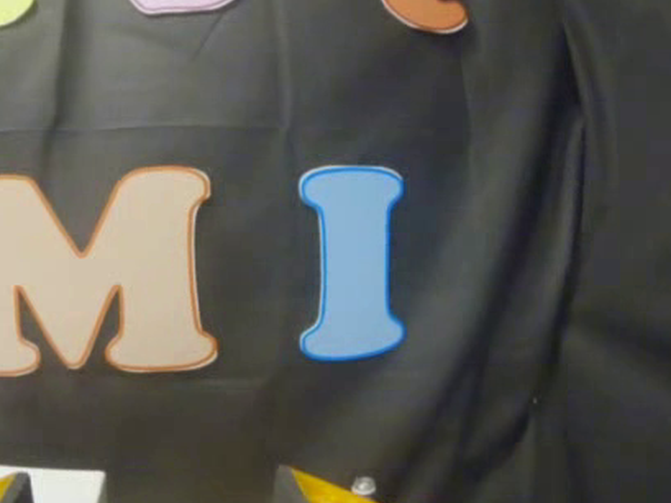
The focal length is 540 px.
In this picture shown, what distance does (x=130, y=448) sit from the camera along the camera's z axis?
0.657 meters

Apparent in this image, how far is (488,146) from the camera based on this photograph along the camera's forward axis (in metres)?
0.798

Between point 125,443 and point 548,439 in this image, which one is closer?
point 125,443

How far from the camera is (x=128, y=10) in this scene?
0.692m

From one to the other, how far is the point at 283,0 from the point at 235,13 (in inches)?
3.23

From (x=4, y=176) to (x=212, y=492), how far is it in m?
0.613

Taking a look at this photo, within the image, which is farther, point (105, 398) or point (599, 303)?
point (599, 303)

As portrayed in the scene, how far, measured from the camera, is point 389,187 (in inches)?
30.09

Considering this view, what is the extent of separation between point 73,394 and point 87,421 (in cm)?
5.1

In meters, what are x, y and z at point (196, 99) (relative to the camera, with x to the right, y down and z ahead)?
(-0.188, -0.249, 0.706)

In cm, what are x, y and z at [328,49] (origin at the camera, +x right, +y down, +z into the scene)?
(0.9, -34.5, 75.7)

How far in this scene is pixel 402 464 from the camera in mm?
768

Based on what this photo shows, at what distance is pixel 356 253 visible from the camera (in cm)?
74.8

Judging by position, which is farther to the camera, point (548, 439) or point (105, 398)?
point (548, 439)

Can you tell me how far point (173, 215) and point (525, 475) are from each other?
771 mm

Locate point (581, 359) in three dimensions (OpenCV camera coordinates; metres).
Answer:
(0.409, 0.184, 0.766)

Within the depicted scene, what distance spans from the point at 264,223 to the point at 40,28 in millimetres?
494

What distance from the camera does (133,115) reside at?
0.682 metres

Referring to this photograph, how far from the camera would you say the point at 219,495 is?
689 mm

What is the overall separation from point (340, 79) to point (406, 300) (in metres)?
0.378

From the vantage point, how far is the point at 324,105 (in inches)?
29.46
